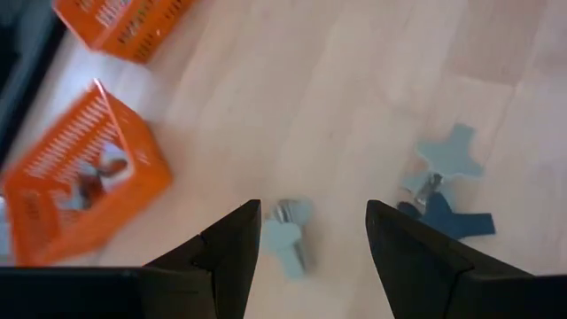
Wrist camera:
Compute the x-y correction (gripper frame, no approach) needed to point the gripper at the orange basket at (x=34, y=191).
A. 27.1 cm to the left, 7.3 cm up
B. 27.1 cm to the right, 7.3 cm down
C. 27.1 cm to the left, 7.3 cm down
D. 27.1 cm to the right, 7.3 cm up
C.
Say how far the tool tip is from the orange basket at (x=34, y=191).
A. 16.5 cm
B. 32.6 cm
B.
